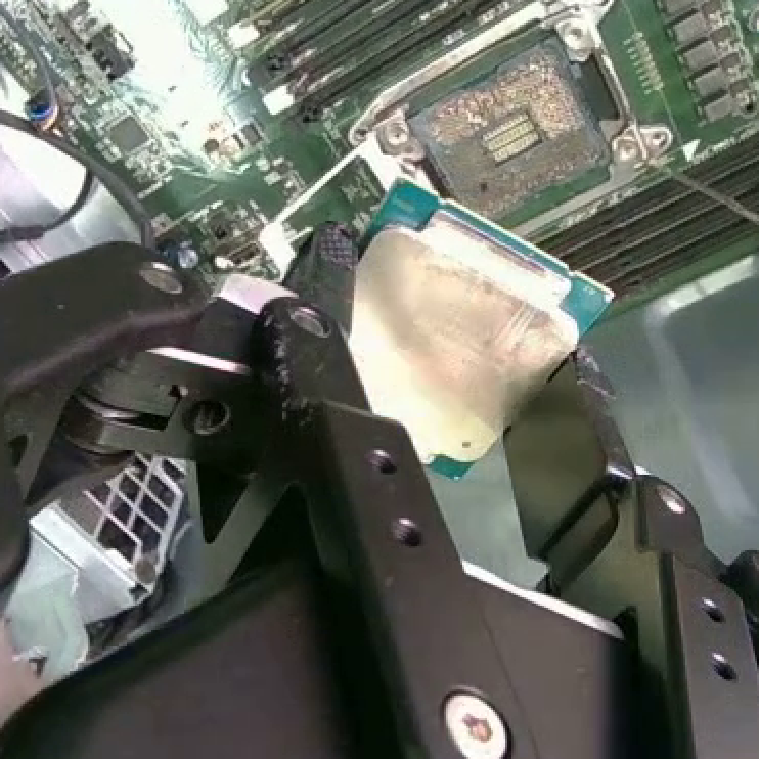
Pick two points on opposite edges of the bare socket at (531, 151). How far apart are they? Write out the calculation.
Real size ≈ 7.6 cm
Opposite edges: (469, 39), (567, 216)
Size in the image = √((567 − 469)² + (216 − 39)²) = 202 px
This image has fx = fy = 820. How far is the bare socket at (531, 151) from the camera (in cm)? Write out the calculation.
Distance = focal length × real size / size in the image = 820 × 7.6 / 202 = 30.9 cm
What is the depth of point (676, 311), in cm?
32.9
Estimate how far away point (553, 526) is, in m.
0.13
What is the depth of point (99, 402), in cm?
10.1
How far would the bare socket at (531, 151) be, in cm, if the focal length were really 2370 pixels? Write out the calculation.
Distance = focal length × real size / size in the image = 2370 × 7.6 / 202 = 89.2 cm
